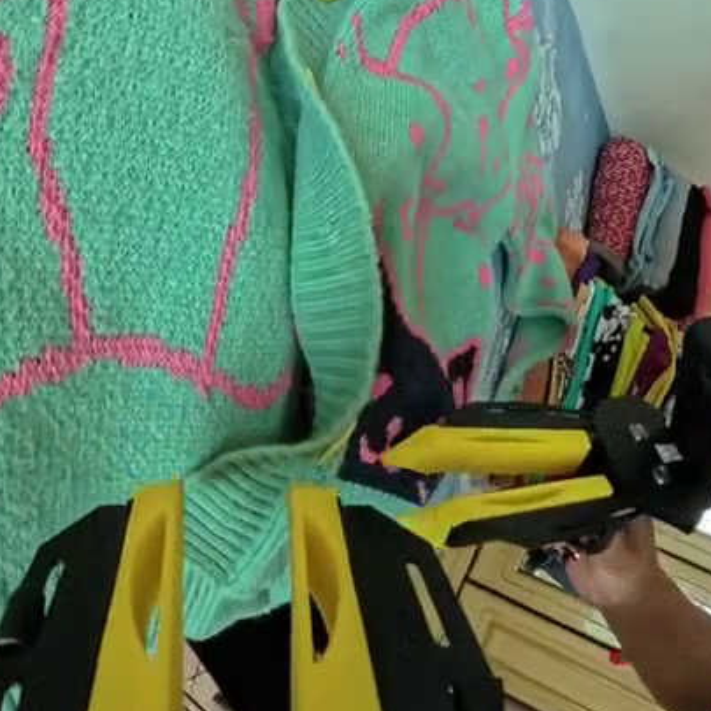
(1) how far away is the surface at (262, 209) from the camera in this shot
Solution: 18.6 cm.
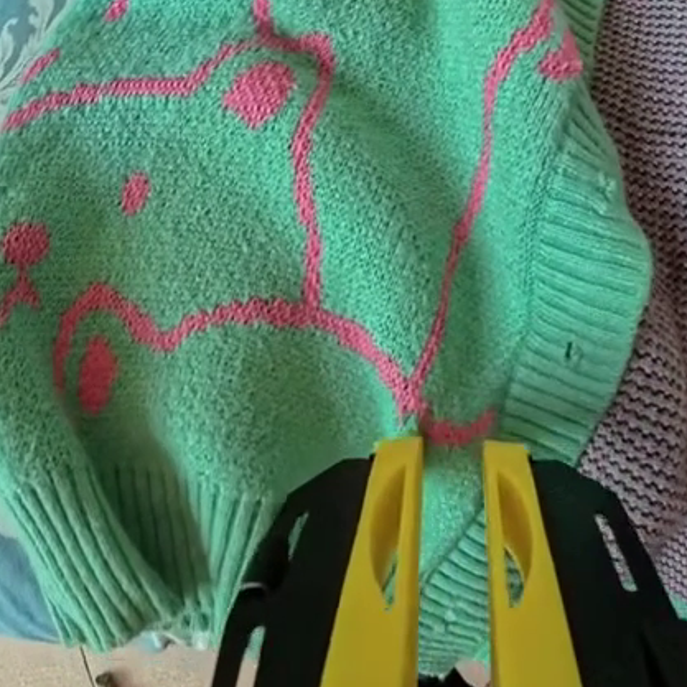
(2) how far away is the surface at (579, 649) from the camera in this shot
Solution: 5.5 cm.
